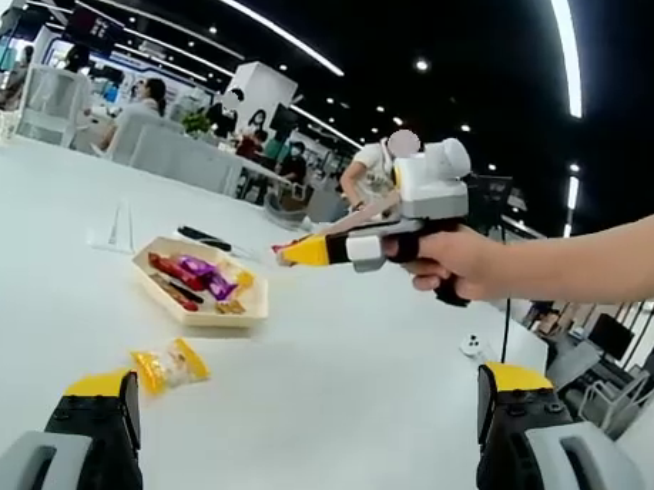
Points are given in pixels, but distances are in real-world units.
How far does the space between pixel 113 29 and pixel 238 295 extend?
291.4cm

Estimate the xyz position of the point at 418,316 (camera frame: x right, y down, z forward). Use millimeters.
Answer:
(255, 200, 799)

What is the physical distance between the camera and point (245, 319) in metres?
0.365

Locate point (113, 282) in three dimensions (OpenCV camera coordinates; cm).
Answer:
(-27.1, 5.2, 31.4)

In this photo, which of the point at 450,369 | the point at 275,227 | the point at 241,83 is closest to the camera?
the point at 450,369

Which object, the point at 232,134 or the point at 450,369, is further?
the point at 232,134

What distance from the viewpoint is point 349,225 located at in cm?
30.2

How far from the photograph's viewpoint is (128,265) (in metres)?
0.369

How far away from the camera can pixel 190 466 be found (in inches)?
6.52

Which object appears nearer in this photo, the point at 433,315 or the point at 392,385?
the point at 392,385

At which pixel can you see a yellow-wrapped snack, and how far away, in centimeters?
(168, 366), 23.6 centimeters

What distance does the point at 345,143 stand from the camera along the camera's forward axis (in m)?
5.418

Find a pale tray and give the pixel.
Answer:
[198,284]

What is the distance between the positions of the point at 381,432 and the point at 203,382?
21.0 centimetres

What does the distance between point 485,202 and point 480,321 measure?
1.106m

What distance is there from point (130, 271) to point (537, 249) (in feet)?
1.626

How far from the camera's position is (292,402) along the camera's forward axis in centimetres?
29.7

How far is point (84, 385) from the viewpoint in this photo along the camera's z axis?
0.225 ft

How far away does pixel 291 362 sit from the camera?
1.207 ft
